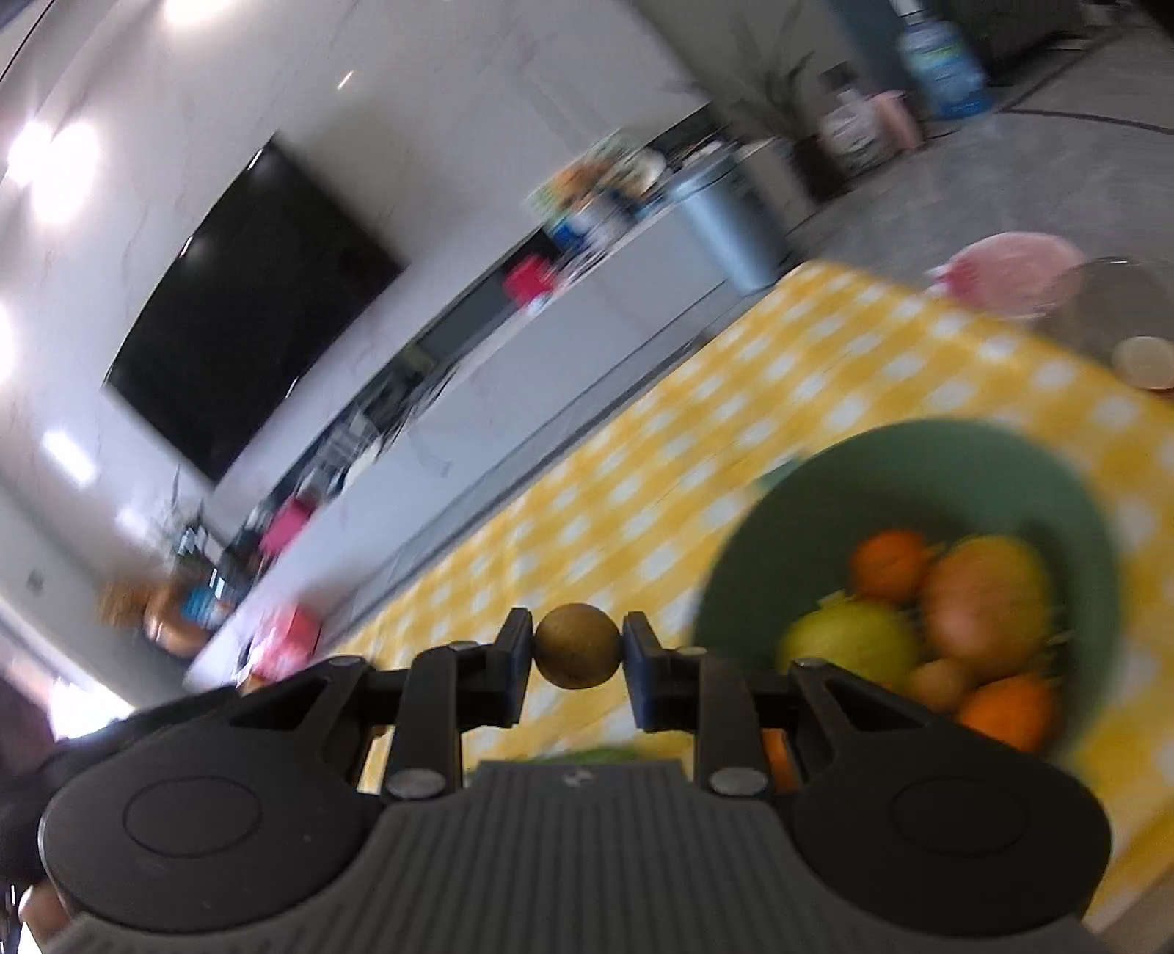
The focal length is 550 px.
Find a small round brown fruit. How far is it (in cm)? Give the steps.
Position in the image: (577, 644)
Edge pixels: (577, 603), (577, 690)
Size in the image = 690 - 603 = 87 px
Physical size: about 2.1 cm
Distance = focal length * physical size / size in the image = 550 * 2.1 / 87 = 13.3 cm
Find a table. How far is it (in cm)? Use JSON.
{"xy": [844, 368], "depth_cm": 41.4}
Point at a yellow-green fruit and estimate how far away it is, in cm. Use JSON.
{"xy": [852, 643], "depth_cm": 21.1}
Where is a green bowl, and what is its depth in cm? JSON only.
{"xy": [954, 470], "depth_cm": 23.0}
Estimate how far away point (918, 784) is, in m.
0.050
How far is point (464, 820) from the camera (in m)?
0.049
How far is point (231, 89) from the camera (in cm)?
123.3
